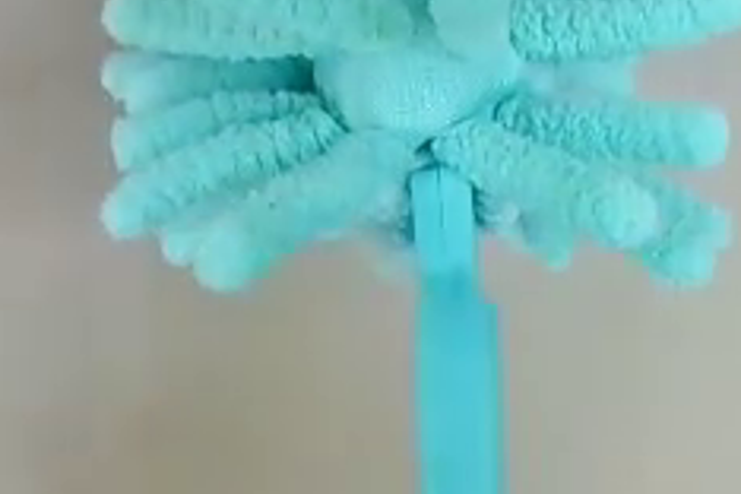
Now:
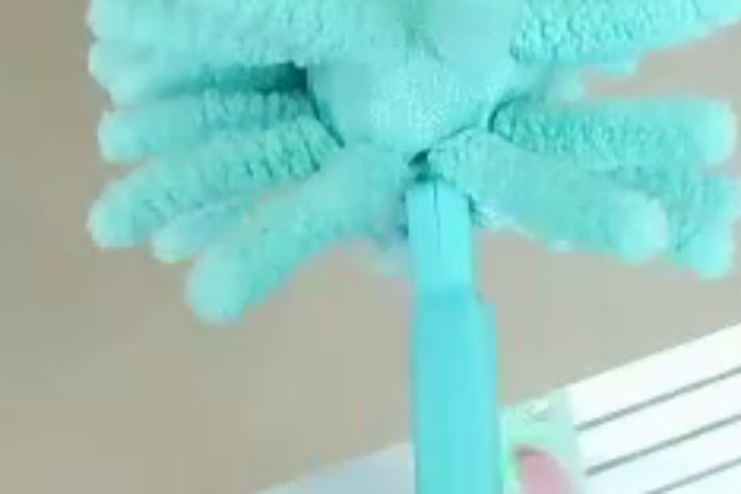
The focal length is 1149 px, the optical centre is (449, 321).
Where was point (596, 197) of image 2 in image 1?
moved
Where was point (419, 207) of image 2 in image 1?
moved
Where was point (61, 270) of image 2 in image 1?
out of view
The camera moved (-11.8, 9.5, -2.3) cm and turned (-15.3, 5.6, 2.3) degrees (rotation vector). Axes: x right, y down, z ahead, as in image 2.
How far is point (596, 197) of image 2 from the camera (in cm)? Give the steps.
In image 1: it moved, so can't triangulate
Depth ≈ 13.6 cm
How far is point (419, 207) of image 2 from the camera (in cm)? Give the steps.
In image 1: it moved, so can't triangulate
Depth ≈ 13.1 cm
